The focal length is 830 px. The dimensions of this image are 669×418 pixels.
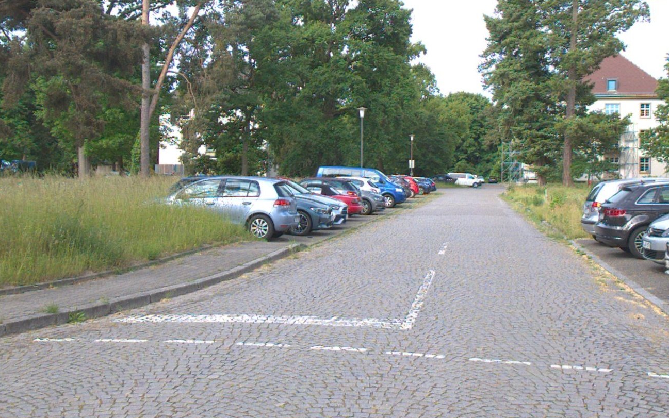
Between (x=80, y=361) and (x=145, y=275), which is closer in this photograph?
(x=80, y=361)

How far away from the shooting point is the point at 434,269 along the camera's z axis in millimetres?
14173

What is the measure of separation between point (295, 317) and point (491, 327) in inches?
84.5

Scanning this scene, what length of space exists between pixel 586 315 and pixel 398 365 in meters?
3.70

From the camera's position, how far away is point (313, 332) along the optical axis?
8414 millimetres

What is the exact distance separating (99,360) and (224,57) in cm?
6265

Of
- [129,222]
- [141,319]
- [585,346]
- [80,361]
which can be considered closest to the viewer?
[80,361]

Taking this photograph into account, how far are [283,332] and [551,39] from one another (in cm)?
7292

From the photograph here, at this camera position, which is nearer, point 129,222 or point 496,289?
point 496,289

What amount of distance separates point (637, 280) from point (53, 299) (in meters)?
8.97

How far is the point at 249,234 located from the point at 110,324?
963 cm

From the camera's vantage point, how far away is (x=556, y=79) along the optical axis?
7823 cm

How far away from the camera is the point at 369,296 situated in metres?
10.8

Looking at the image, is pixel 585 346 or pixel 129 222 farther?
pixel 129 222

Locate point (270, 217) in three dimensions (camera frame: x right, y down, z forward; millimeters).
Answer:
(-1526, 200, 19723)

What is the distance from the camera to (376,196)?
1379 inches

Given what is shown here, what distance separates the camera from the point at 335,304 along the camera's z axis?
404 inches

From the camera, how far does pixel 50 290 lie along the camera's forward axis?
10.7 m

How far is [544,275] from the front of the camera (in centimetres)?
1371

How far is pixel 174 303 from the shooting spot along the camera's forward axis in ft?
35.6

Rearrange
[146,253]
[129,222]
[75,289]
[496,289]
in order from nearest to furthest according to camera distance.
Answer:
[75,289] → [496,289] → [146,253] → [129,222]

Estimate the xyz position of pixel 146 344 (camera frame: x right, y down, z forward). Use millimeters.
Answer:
(-1797, 1231, 7977)

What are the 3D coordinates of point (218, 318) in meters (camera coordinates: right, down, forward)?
(-1.31, 1.18, 9.40)
